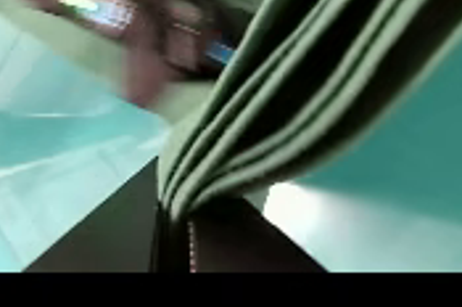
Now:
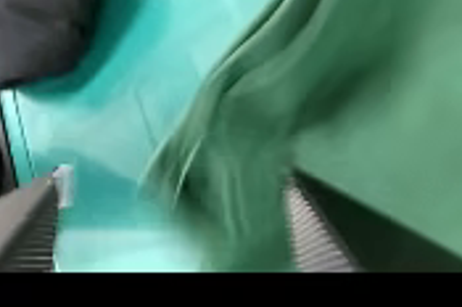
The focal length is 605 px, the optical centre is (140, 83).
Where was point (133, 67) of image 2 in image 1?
out of view
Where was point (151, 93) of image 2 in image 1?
out of view
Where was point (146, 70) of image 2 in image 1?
out of view
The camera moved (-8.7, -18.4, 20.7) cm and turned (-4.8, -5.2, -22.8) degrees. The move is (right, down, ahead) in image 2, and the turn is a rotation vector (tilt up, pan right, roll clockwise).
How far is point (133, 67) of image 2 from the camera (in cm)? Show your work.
In image 1: out of view, so can't triangulate
Depth by eye: about 47.8 cm
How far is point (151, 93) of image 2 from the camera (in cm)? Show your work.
In image 1: out of view, so can't triangulate
Depth by eye: about 45.8 cm
